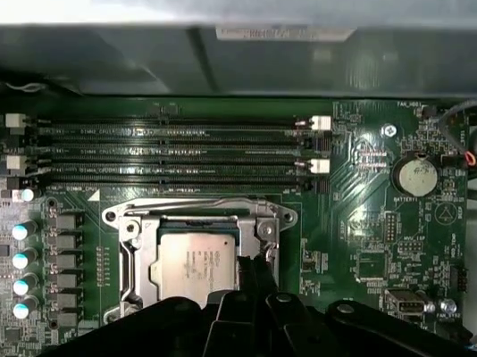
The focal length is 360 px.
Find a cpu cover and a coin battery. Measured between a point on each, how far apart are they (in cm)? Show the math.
Cpu cover: at (132, 237), depth ≈ 18.3 cm
Coin battery: at (416, 176), depth ≈ 18.1 cm
Gap in the image plane ≈ 15.0 cm
Depth gap = 18.3 - 18.1 = 0.2 cm
Straight-line distance = sqrt(gap in the image plane^2 + depth gap^2) = sqrt(15.0^2 + 0.2^2) = 15.0 cm
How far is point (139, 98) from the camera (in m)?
0.180
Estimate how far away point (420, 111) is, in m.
0.186
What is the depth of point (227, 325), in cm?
9.1
